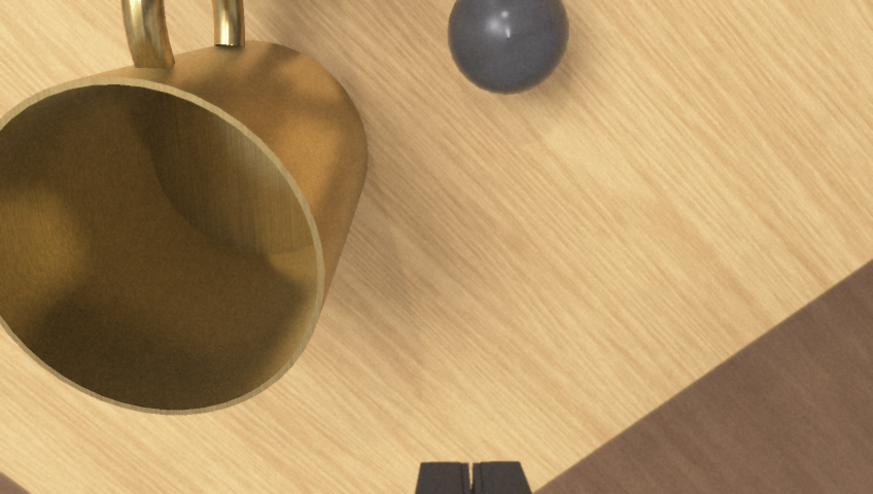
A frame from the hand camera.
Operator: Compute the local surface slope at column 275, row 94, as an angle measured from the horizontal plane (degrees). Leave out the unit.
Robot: 87
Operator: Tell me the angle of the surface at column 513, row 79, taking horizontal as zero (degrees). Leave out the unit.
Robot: 40
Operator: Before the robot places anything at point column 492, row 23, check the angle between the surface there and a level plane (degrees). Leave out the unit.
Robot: 22
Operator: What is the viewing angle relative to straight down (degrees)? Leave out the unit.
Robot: 23
